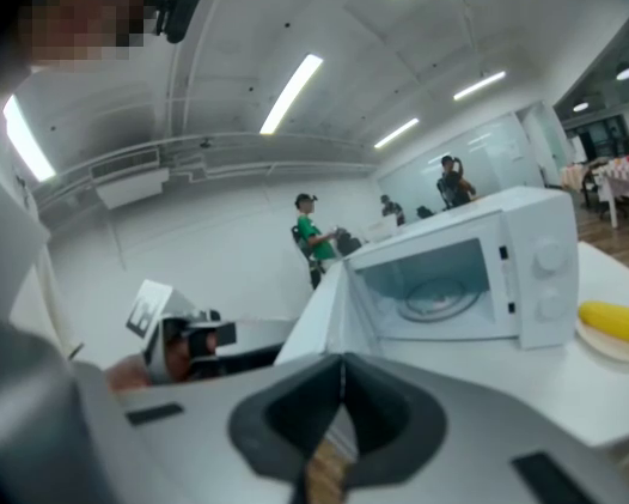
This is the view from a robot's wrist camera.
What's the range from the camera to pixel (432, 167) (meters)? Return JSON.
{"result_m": 4.15}
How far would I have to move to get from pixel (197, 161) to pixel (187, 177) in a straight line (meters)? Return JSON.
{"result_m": 0.56}
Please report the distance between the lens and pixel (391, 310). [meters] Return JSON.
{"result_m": 0.48}
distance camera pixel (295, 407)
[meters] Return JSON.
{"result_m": 0.06}
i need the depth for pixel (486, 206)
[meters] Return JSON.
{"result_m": 0.23}
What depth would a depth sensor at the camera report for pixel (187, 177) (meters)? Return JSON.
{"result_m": 2.76}
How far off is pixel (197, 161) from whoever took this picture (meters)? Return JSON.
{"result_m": 2.41}
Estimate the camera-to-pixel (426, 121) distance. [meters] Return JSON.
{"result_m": 3.80}
